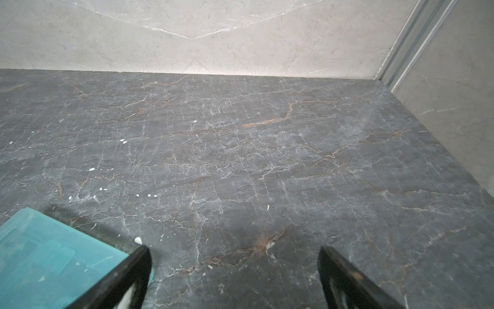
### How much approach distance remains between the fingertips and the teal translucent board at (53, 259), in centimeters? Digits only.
3.6

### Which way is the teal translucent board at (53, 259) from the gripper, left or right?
left

